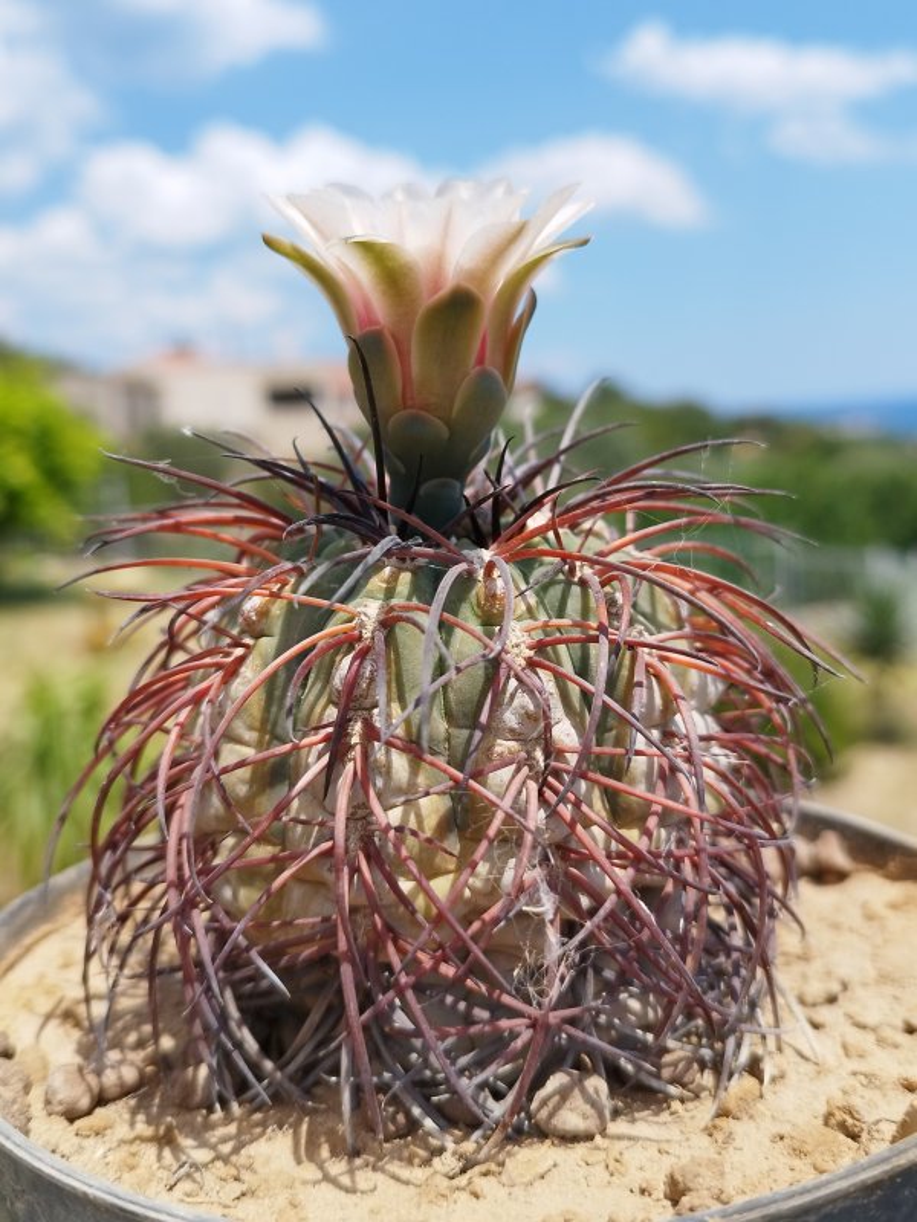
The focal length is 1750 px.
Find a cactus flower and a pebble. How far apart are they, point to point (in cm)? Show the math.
Cactus flower: at (430, 312), depth ~ 27.7 cm
Pebble: at (572, 1105), depth ~ 27.4 cm
Gap in the image plane ~ 12.7 cm
Depth gap = 27.7 - 27.4 = 0.3 cm
Distance = sqrt(gap in the image plane**2 + depth gap**2) = sqrt(12.7**2 + 0.3**2) = 12.7 cm
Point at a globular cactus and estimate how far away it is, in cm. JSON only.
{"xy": [454, 749], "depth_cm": 26.9}
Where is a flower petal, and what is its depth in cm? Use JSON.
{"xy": [445, 347], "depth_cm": 28.1}
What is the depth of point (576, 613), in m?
0.282
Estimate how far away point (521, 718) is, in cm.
26.8
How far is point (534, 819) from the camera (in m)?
0.259
